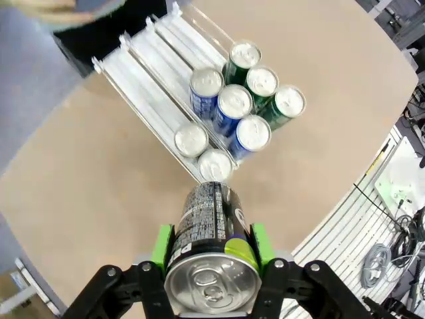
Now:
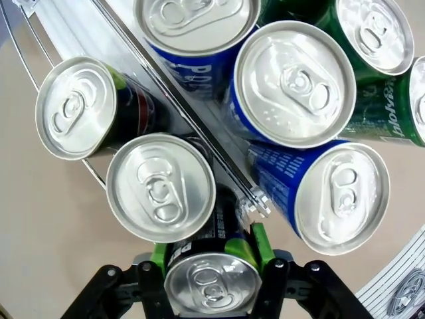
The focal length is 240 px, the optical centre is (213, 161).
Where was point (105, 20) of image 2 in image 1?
[152, 81]
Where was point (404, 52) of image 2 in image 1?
[274, 87]
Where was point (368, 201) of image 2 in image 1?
[262, 134]
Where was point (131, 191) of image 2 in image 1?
[186, 138]
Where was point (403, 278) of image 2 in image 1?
[367, 250]
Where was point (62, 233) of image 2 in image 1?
[121, 198]
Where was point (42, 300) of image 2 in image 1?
[91, 258]
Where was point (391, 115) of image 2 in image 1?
[273, 110]
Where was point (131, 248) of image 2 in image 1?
[166, 202]
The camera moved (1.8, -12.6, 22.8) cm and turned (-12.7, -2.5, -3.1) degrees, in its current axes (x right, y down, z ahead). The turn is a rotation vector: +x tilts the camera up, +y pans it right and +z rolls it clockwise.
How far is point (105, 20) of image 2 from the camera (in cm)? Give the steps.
Same point in image 1: (152, 81)
Lens distortion: too large to triangulate
Depth ≈ 20.6 cm
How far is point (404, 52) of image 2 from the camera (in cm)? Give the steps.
Same point in image 1: (274, 87)
Lens distortion: too large to triangulate
Depth ≈ 8.5 cm
